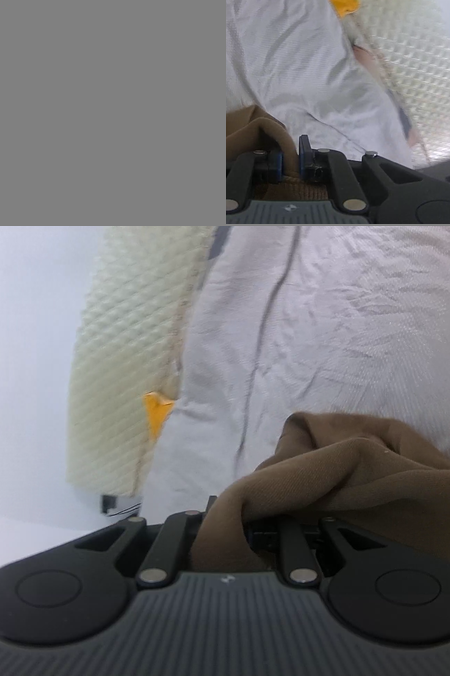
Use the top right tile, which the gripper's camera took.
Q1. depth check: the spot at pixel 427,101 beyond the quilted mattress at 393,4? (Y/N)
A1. Y

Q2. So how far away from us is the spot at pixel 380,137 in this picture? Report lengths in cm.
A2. 89.5 centimetres

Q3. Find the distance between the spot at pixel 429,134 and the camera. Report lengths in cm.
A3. 132.6 centimetres

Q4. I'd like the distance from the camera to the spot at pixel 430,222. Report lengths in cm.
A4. 5.6 centimetres

